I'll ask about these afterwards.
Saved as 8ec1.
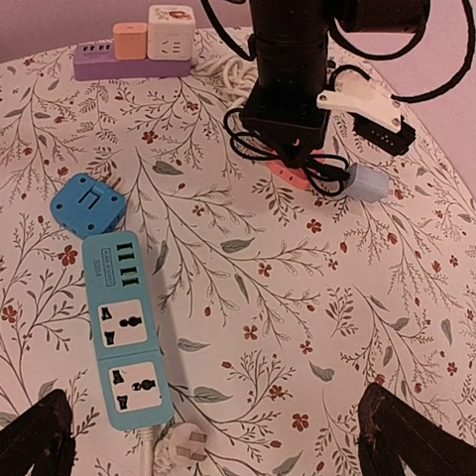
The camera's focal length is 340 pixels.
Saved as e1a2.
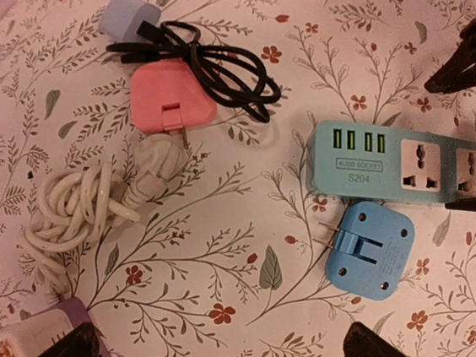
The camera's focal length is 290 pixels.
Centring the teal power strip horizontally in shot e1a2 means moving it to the left.
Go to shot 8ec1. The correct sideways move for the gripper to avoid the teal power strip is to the right.
